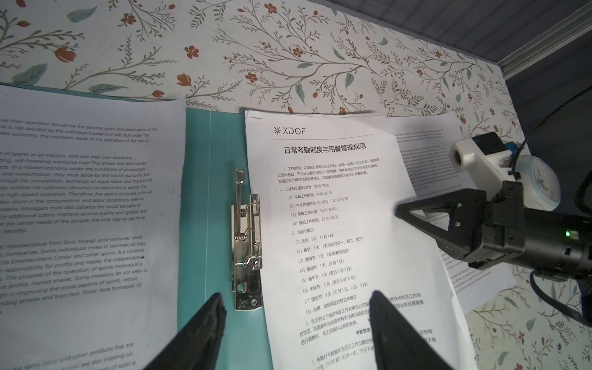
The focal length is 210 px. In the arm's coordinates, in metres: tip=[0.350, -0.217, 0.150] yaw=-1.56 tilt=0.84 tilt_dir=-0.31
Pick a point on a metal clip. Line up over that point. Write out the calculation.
Metal clip: pixel (247, 261)
Going straight down, the gripper lands at: (251, 279)
Error right in the picture ≈ -0.006 m
Error up in the picture ≈ 0.016 m
Picture right, in the arm's axes = (cos(yaw), sin(yaw)) = (cos(-1.56), sin(-1.56)) = (0.011, -1.000)
Picture up, in the arm's axes = (-sin(yaw), cos(yaw)) = (1.000, 0.011)
Move = error right * picture right + error up * picture up = -0.006 * (0.011, -1.000) + 0.016 * (1.000, 0.011) = (0.016, 0.006) m
New position = tip + move = (0.350, -0.217) + (0.016, 0.006) = (0.366, -0.211) m
Distance to move = sqrt(0.016^2 + 0.006^2) = 0.017 m
Lined up before the move (within 0.02 m)? 0.017 < 0.02, so yes
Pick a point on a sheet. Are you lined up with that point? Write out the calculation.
Sheet: pixel (91, 156)
Going straight down, the gripper lands at: (251, 279)
Error right in the picture ≈ -0.155 m
Error up in the picture ≈ 0.105 m
Picture right, in the arm's axes = (cos(yaw), sin(yaw)) = (cos(-1.56), sin(-1.56)) = (0.011, -1.000)
Picture up, in the arm's axes = (-sin(yaw), cos(yaw)) = (1.000, 0.011)
Move = error right * picture right + error up * picture up = -0.155 * (0.011, -1.000) + 0.105 * (1.000, 0.011) = (0.103, 0.156) m
New position = tip + move = (0.350, -0.217) + (0.103, 0.156) = (0.453, -0.061) m
Distance to move = sqrt(0.103^2 + 0.156^2) = 0.187 m
Lined up (within 0.02 m)? 0.187 >= 0.02, so no
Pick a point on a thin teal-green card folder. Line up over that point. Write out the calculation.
Thin teal-green card folder: pixel (214, 134)
Going straight down, the gripper lands at: (251, 279)
Error right in the picture ≈ -0.050 m
Error up in the picture ≈ 0.145 m
Picture right, in the arm's axes = (cos(yaw), sin(yaw)) = (cos(-1.56), sin(-1.56)) = (0.011, -1.000)
Picture up, in the arm's axes = (-sin(yaw), cos(yaw)) = (1.000, 0.011)
Move = error right * picture right + error up * picture up = -0.050 * (0.011, -1.000) + 0.145 * (1.000, 0.011) = (0.144, 0.052) m
New position = tip + move = (0.350, -0.217) + (0.144, 0.052) = (0.494, -0.165) m
Distance to move = sqrt(0.144^2 + 0.052^2) = 0.153 m
Lined up before the move (within 0.02 m)? 0.153 >= 0.02, so no
